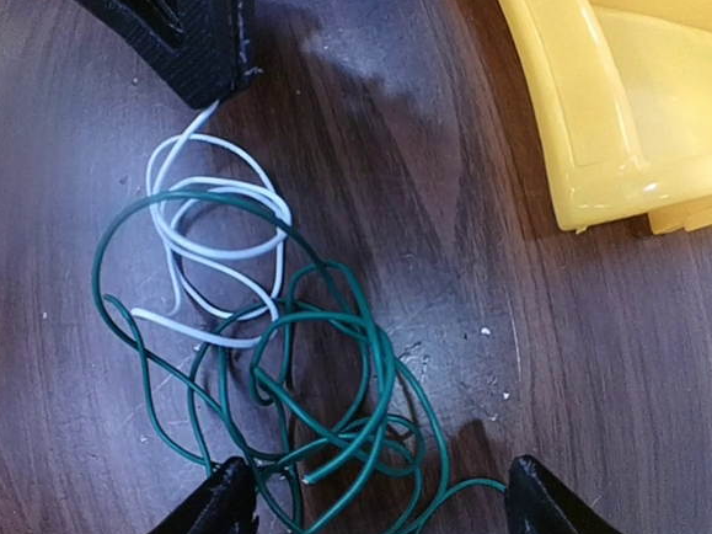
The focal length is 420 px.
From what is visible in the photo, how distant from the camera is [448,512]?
11.6 cm

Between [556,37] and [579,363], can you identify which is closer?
[556,37]

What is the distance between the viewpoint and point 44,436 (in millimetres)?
120

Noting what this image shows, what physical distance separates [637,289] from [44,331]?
0.722ft

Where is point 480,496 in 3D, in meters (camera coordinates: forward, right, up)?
(0.117, 0.039, -0.074)

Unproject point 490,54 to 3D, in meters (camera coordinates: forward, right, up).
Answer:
(0.142, 0.051, 0.082)

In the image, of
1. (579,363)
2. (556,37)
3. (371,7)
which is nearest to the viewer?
(556,37)

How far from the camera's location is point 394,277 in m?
0.129

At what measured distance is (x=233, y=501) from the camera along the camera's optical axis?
0.073 m

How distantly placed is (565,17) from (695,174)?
6.3cm

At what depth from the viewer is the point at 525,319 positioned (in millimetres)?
126

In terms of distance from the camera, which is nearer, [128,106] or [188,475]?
[188,475]

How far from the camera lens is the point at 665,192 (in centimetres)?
7.9

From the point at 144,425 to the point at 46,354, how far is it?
1.96 inches

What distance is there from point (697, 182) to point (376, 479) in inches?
4.79

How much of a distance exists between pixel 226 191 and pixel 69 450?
0.114 meters

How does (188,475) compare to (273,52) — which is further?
(273,52)

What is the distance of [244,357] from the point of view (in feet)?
0.410

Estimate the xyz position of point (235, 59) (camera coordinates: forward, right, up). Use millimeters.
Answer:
(87, -29, 48)

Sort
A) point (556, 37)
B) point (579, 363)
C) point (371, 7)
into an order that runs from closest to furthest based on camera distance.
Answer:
point (556, 37) → point (579, 363) → point (371, 7)

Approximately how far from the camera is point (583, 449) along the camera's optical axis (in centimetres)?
11.8

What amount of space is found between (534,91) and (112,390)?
0.168 m

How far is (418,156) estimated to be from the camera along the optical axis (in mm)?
135
